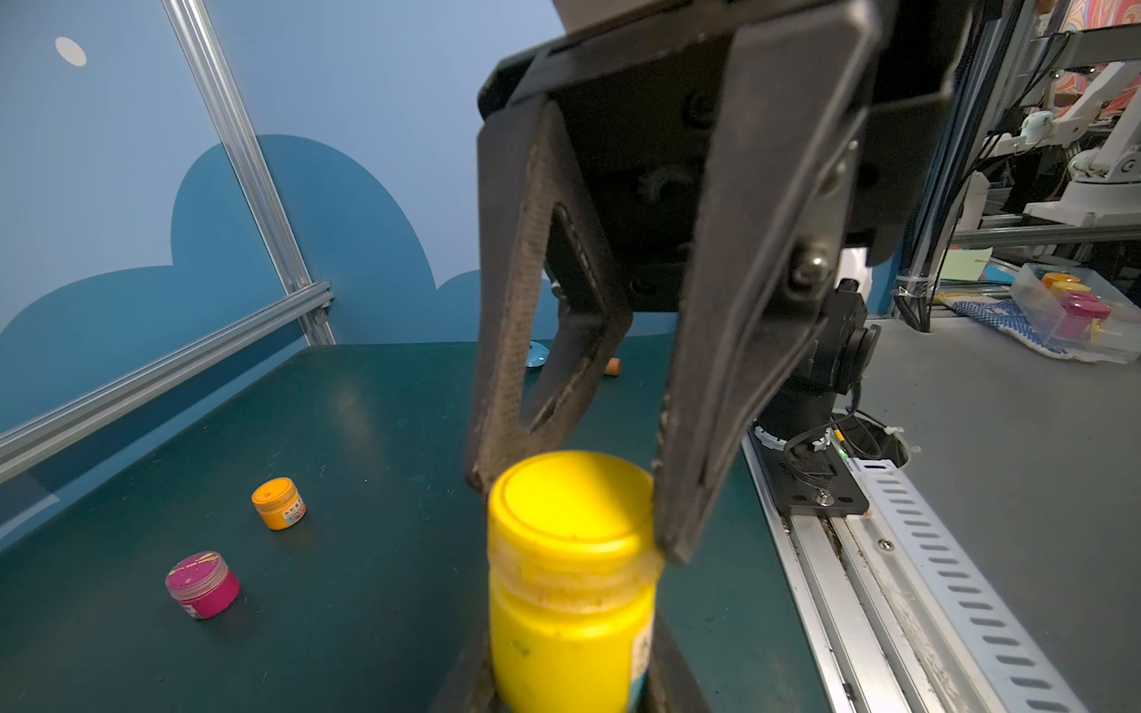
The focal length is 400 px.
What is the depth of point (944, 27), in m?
0.071
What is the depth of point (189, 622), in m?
0.294
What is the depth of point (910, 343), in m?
0.573
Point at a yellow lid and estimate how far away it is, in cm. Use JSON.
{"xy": [572, 501], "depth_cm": 7.0}
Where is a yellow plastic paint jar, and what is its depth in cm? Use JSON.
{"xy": [572, 553], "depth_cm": 6.0}
